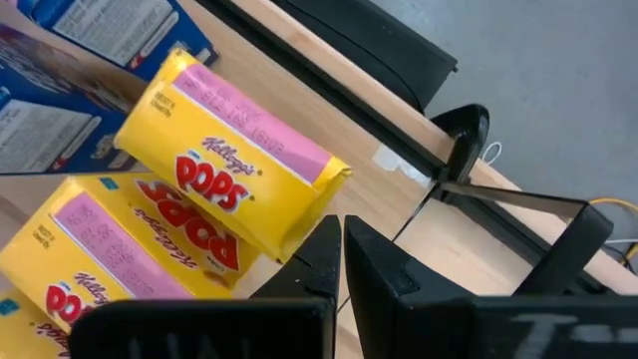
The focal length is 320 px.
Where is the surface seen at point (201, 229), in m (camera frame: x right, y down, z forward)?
(-0.052, 0.023, 0.144)

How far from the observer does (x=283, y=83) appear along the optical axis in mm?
228

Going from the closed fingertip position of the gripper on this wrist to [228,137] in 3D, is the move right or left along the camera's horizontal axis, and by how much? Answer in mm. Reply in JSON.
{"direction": "left", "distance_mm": 39}

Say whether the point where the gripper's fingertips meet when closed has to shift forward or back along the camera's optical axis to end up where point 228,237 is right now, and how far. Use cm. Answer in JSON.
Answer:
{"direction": "forward", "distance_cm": 4.1}

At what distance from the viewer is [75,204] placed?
4.26 inches

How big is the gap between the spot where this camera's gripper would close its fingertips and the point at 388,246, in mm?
30

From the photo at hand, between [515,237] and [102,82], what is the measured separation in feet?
1.099

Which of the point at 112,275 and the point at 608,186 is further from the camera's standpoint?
the point at 608,186

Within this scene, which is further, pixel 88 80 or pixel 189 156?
pixel 88 80

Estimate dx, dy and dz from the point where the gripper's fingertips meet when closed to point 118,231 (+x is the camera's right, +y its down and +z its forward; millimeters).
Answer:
(-78, 0, 0)

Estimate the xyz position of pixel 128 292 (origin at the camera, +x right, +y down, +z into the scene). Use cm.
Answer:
(-6.3, 3.8, 10.7)

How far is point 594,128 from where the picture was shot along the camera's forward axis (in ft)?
3.538

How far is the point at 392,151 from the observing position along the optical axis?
22.8cm

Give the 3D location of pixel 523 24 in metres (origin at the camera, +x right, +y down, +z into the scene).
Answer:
(0.691, -0.513, 1.073)

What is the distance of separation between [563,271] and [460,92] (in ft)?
3.653

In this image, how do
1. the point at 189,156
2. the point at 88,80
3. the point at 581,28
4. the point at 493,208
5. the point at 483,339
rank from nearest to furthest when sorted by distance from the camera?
1. the point at 483,339
2. the point at 189,156
3. the point at 88,80
4. the point at 493,208
5. the point at 581,28

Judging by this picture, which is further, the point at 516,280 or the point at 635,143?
the point at 635,143

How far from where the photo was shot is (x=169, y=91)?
10.2 centimetres

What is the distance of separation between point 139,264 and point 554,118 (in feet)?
4.322

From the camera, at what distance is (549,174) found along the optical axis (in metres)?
1.085

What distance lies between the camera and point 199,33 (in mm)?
183

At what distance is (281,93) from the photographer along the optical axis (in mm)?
228

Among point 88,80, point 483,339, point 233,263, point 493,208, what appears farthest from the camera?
point 493,208

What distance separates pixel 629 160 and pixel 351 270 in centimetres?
143.7

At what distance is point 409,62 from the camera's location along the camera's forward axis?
0.604 m

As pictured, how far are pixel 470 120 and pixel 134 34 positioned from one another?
0.222m

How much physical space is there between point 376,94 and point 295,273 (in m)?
0.221
